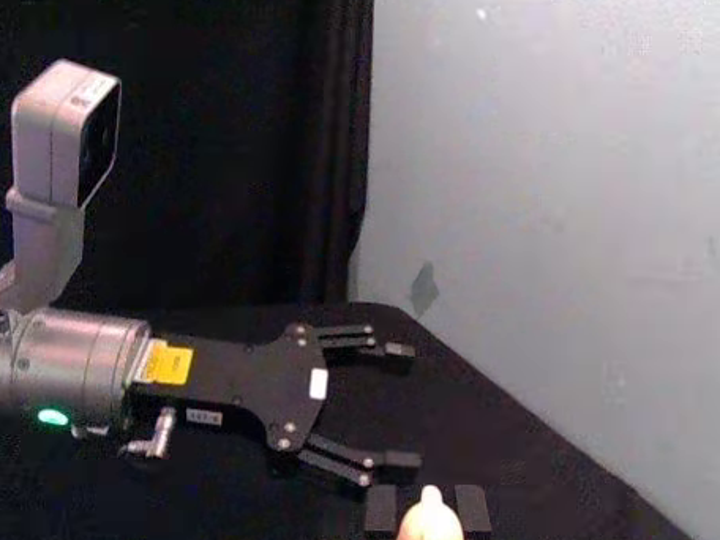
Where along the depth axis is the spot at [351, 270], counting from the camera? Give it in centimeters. 101.6
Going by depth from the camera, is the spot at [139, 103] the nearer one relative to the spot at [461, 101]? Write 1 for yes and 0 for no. 0
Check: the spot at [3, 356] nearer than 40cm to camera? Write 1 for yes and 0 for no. 1
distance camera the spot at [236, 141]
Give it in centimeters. 93.5
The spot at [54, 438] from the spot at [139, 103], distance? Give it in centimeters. 53.2
